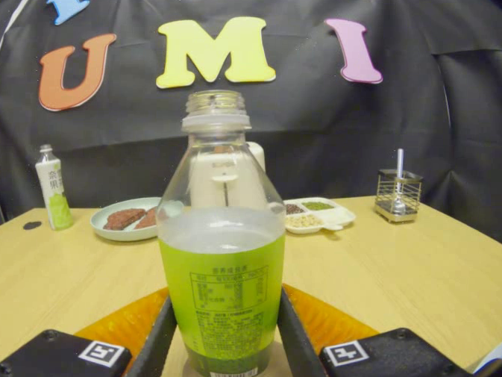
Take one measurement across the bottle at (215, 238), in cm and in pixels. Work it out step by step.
Real size ~ 5.7 cm
Endpoints: (159, 238), (283, 238)
Apparent size = 283 - 159 = 124 px
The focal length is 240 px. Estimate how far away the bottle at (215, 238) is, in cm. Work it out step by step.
Distance from the camera = focal length * real size / apparent size = 240 * 5.7 / 124 = 11.0 cm
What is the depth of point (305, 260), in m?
0.297
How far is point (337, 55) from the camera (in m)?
0.555
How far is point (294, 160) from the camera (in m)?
0.630
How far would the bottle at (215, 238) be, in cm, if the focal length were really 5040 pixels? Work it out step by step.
Distance from the camera = focal length * real size / apparent size = 5040 * 5.7 / 124 = 231.7 cm
